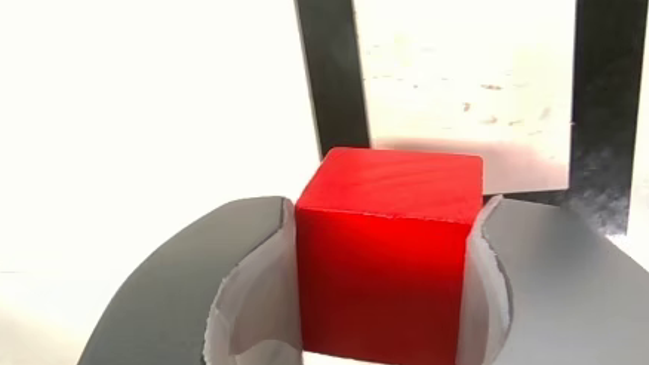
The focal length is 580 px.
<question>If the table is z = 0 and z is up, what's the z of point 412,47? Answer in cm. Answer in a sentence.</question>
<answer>Point 412,47 is 0.0 cm above the table.</answer>
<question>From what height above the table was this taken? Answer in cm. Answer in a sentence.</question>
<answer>The lens's height over the table is 18.6 cm.</answer>
